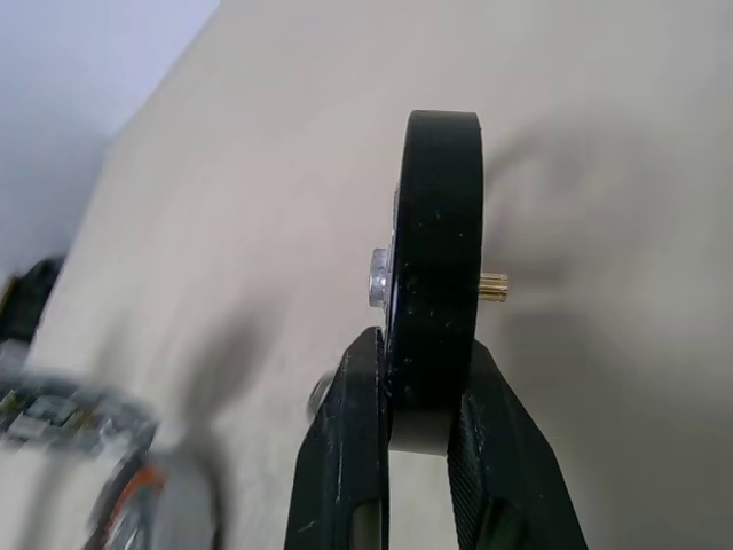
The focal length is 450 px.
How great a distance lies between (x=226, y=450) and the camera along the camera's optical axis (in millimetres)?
203

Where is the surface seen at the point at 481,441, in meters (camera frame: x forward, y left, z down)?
(0.066, -0.017, 0.024)

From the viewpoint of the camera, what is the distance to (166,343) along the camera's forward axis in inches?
11.34

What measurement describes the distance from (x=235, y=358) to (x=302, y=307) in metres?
0.05

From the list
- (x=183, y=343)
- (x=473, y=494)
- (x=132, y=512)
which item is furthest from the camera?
(x=183, y=343)

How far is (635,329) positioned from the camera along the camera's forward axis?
0.320 feet

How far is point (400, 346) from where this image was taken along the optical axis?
7.2 centimetres

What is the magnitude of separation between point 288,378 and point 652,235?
14.1 centimetres

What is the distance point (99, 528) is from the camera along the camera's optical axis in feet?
0.60

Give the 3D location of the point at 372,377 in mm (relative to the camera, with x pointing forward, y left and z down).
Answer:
(77, -2, 17)

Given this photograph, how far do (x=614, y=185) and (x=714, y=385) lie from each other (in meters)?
0.05

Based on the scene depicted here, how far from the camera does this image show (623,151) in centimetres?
11.5

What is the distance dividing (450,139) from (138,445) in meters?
0.20

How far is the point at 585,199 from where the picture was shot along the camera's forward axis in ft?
0.38

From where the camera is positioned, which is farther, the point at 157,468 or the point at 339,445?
the point at 157,468

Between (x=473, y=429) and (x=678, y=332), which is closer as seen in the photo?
(x=473, y=429)

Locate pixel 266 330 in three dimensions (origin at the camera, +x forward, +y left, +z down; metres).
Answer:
(0.215, 0.045, 0.027)

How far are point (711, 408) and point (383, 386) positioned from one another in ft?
0.20

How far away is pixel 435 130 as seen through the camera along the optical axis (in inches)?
3.30

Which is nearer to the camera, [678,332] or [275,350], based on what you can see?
[678,332]

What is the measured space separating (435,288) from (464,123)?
0.117 feet

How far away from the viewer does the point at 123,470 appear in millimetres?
194

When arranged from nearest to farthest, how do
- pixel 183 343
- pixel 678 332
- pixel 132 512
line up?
1. pixel 678 332
2. pixel 132 512
3. pixel 183 343
